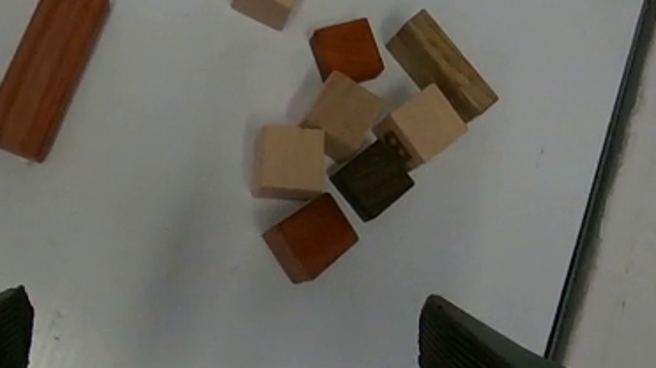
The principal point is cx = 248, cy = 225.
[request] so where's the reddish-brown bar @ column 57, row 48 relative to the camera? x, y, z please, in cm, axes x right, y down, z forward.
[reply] (-9.1, -8.4, 32.9)
